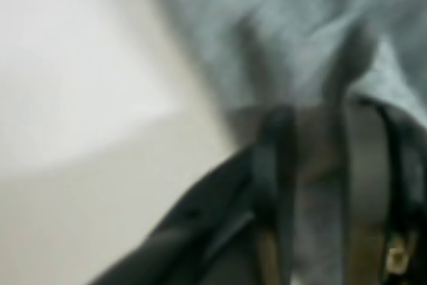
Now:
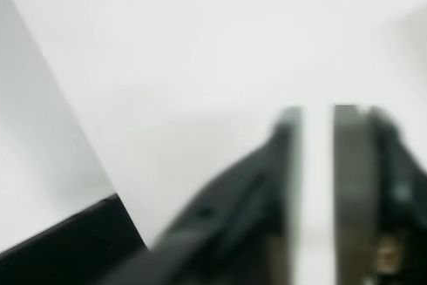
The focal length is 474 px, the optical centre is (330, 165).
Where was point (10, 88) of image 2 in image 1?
out of view
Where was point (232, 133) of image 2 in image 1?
out of view
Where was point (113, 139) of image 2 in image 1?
out of view
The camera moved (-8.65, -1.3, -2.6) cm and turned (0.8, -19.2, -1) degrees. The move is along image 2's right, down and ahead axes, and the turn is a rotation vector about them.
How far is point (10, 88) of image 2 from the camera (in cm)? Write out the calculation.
In image 1: out of view, so can't triangulate
Estimated depth ≈ 49.2 cm
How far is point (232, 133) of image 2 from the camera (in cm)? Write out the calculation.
In image 1: out of view, so can't triangulate
Estimated depth ≈ 28.8 cm
